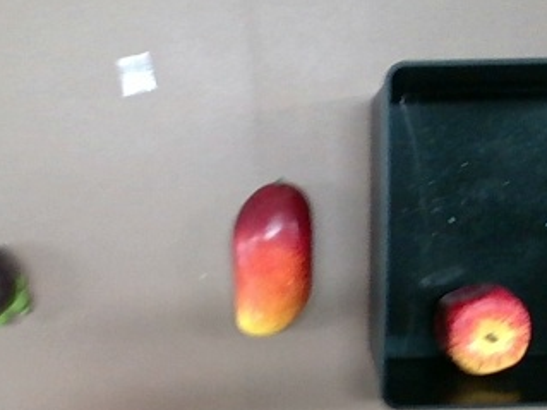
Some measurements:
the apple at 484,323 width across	2.8 inches
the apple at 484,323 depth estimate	19.8 inches
